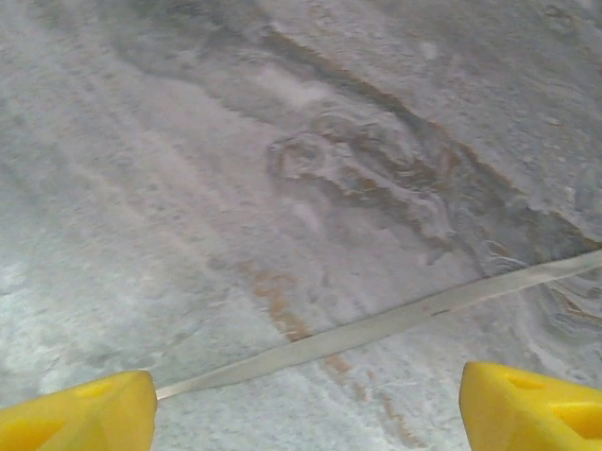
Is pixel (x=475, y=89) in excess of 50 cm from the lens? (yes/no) no
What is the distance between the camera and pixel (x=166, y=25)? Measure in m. 0.199 m
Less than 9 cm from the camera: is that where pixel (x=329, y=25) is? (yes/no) no
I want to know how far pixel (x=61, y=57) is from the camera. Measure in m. 0.186 m
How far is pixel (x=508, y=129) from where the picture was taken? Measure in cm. 23.4 cm
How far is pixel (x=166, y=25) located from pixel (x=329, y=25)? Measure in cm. 8.2 cm
